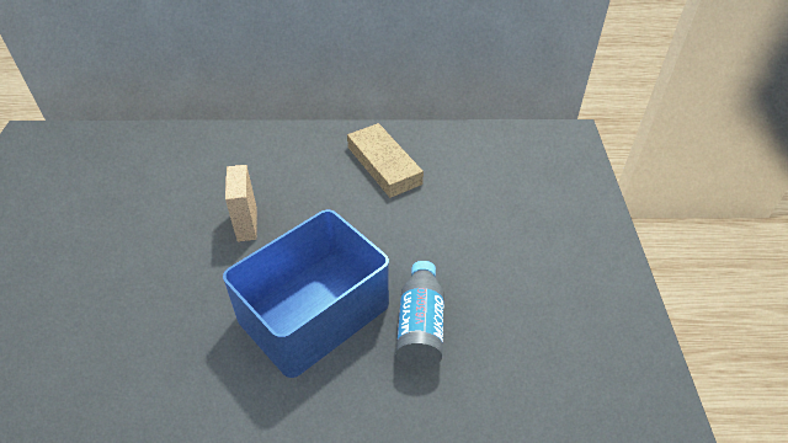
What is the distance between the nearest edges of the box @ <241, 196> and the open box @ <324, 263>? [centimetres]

8.8 cm

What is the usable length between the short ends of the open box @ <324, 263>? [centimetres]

15.4 cm

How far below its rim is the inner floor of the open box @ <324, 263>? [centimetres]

8.3 cm

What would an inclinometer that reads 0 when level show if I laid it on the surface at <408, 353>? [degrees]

90°

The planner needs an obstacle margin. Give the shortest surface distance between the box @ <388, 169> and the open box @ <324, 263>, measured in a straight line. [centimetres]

13.0 cm

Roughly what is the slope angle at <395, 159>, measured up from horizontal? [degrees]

0°

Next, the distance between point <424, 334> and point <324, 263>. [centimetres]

19.5 cm

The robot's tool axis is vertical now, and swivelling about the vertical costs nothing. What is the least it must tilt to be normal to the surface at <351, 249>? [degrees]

90°

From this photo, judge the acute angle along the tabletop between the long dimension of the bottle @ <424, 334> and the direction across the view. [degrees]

86°

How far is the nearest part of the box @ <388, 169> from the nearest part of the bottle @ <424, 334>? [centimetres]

15.6 cm

